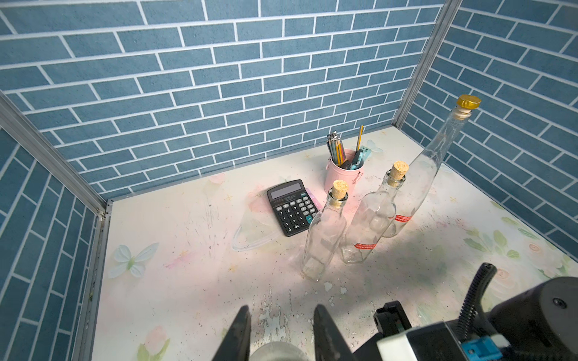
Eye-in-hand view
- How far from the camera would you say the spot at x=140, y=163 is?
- Somewhere near 23.6 in.
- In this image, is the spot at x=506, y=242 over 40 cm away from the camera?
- Yes
